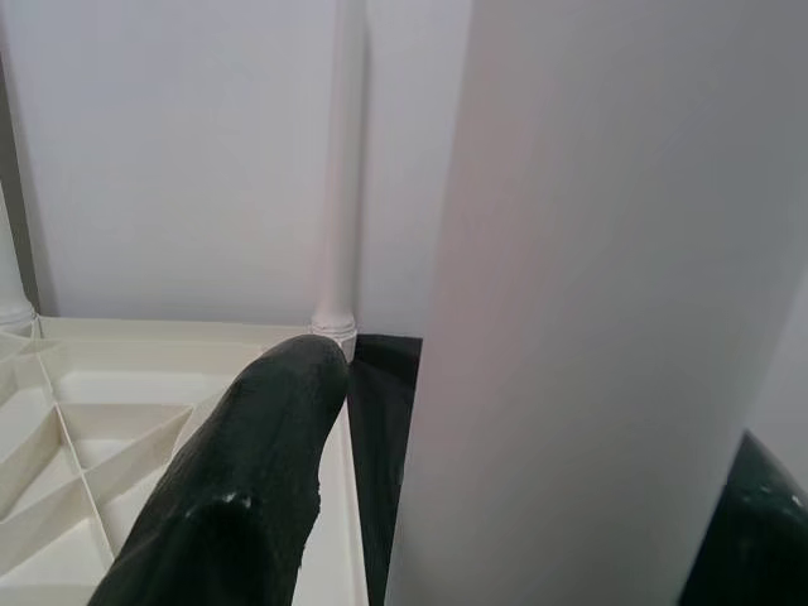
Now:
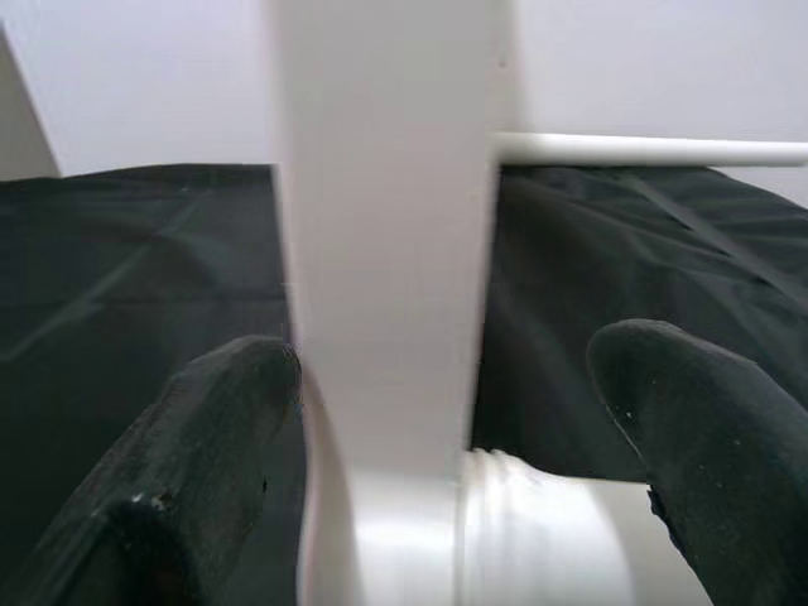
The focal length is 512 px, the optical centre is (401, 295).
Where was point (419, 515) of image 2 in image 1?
out of view
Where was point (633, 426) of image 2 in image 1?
on the gripper
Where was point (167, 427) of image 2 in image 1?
on the gripper
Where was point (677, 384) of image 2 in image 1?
on the gripper
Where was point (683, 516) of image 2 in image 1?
on the gripper
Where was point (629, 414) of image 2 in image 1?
on the gripper
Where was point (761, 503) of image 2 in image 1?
on the gripper
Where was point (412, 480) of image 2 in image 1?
out of view
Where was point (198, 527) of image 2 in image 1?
on the gripper
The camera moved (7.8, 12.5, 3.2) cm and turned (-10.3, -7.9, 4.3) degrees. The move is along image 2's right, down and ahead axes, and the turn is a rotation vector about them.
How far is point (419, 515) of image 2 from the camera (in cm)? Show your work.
Match in image 1: out of view, so can't triangulate
Estimated depth ~ 11.3 cm
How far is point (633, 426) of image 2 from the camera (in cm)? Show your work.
Match in image 1: it moves with the camera, so can't triangulate
Estimated depth ~ 9.1 cm
